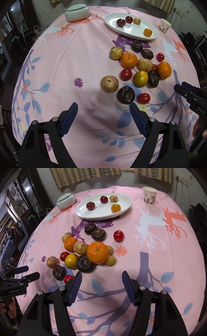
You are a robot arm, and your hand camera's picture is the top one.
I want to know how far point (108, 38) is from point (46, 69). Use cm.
23.1
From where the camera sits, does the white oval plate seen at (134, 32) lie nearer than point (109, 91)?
no
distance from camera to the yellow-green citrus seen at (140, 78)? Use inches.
6.8
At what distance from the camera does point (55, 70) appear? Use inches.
8.1
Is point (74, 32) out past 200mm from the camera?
yes
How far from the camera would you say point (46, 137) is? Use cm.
13.4
